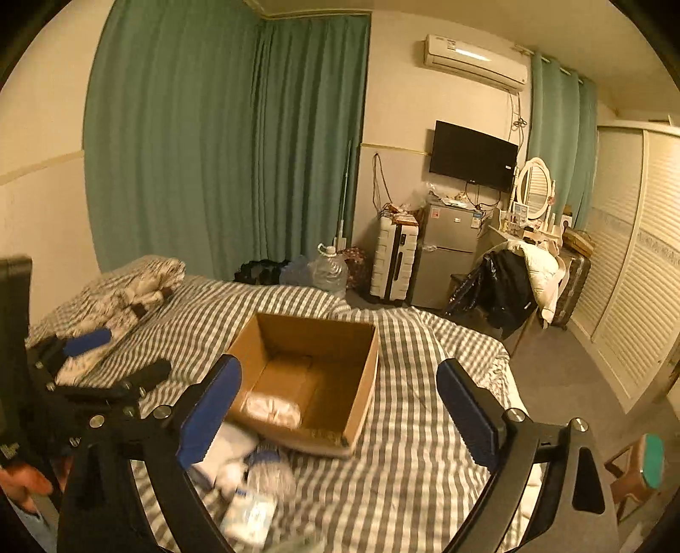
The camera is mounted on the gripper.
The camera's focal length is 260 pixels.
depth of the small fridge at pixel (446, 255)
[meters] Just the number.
1.720
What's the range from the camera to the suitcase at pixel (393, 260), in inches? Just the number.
69.0
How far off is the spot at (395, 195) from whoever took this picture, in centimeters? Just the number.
194.9
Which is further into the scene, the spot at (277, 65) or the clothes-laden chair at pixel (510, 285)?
spot at (277, 65)
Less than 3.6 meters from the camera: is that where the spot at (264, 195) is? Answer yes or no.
yes
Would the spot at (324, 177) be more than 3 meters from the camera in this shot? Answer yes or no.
no
